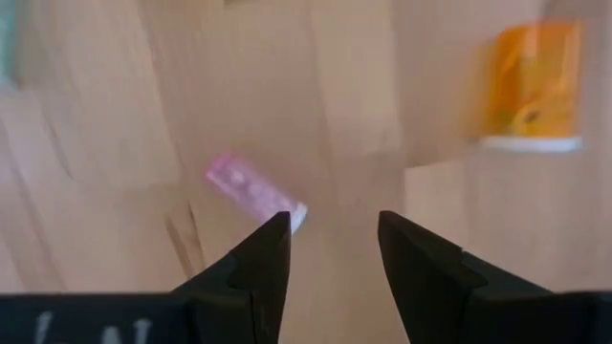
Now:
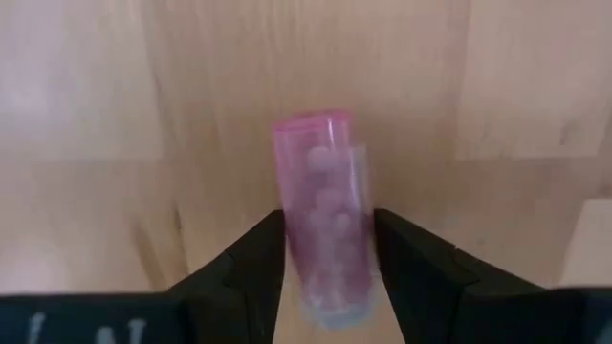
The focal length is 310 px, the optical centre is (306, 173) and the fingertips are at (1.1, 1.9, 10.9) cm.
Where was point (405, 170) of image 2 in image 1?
[305, 168]
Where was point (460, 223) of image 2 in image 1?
[342, 193]
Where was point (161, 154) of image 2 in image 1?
[177, 177]
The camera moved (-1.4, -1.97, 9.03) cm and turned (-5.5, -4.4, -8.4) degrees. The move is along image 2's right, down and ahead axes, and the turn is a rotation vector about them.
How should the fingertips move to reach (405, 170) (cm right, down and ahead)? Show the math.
In image 1: (305, 168)
Lens distortion: small
Corrected for the turn = (305, 168) rotated by (5.5, 4.4, 8.4) degrees = (332, 140)
Shift in x = 332 − 405 = -73 px
Pixels from centre = 332 − 306 = 26 px
Depth = (focal length × move right − pixels from centre × move ahead) ÷ shift = (310 × (-1.4) − 26 × 9.03) ÷ (-73) = (-434 − 234.78) ÷ (-73) = -668.78 ÷ (-73) = 9.2 cm
Right of the camera = (x − centre x) × depth ÷ focal length = (405 − 306) × 9.2 ÷ 310 = 2.9 cm
Down from the camera = (y − centre y) × depth ÷ focal length = (170 − 173) × 9.2 ÷ 310 = -0.1 cm
From the fingertips = (right, down, depth) − fingertips = (2.9, -0.1, 9.2) − (1.1, 1.9, 10.9) = (1.8, -2.0, -1.7) cm
Between the fingers? no
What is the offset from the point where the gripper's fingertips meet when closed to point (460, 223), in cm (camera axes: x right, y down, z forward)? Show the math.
In image 1: (342, 193)
Lens distortion: small
Corrected for the turn = (342, 193) rotated by (5.5, 4.4, 8.4) degrees = (365, 170)
Shift in x = 365 − 460 = -95 px
Pixels from centre = 365 − 306 = 59 px
Depth = (focal length × move right − pixels from centre × move ahead) ÷ shift = (310 × (-1.4) − 59 × 9.03) ÷ (-95) = (-434 − 532.77) ÷ (-95) = -966.77 ÷ (-95) = 10.2 cm
Right of the camera = (x − centre x) × depth ÷ focal length = (460 − 306) × 10.2 ÷ 310 = 5.1 cm
Down from the camera = (y − centre y) × depth ÷ focal length = (223 − 173) × 10.2 ÷ 310 = 1.6 cm
From the fingertips = (right, down, depth) − fingertips = (5.1, 1.6, 10.2) − (1.1, 1.9, 10.9) = (4.0, -0.3, -0.7) cm
Between the fingers? maybe
